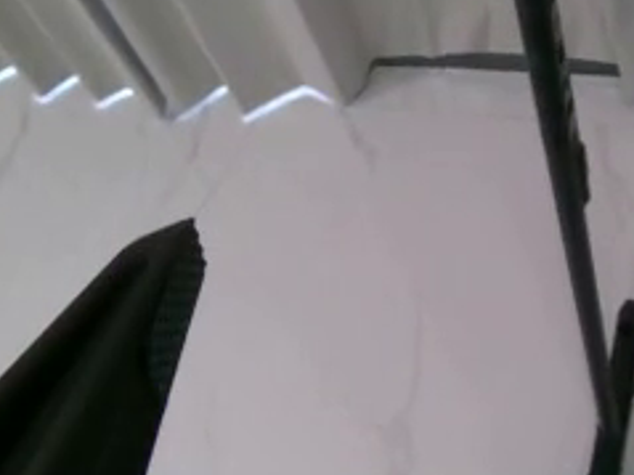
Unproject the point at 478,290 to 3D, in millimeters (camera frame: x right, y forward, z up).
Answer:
(249, 1285, -81)

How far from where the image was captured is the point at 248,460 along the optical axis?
124.2 centimetres

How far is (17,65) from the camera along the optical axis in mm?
1964

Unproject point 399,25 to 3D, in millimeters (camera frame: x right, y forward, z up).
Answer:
(161, 1630, 399)

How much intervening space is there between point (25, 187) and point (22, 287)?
0.271 m

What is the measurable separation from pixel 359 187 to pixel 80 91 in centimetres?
77.5

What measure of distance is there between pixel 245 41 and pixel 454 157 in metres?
0.455

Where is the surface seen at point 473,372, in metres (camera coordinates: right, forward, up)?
(0.225, 1.198, -0.192)

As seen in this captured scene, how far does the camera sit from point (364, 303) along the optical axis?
1347 millimetres

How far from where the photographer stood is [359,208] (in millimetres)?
1481

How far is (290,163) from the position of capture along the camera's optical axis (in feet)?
5.284

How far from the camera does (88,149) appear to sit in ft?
6.016

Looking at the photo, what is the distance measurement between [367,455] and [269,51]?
822 mm

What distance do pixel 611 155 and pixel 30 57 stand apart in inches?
49.10

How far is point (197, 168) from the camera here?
1.685m

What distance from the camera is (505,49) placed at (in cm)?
154.5

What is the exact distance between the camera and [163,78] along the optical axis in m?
1.752
